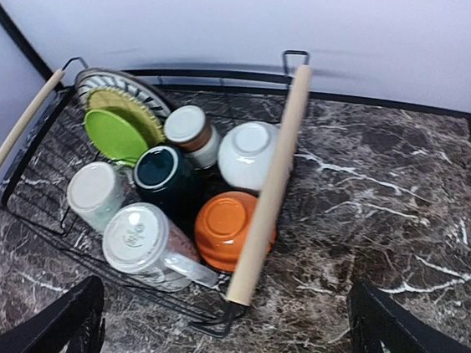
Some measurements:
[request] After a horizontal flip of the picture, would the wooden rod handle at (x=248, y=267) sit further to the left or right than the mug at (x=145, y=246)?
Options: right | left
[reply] left
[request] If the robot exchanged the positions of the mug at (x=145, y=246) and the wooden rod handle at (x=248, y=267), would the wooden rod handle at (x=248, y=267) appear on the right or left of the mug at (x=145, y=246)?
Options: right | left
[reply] left
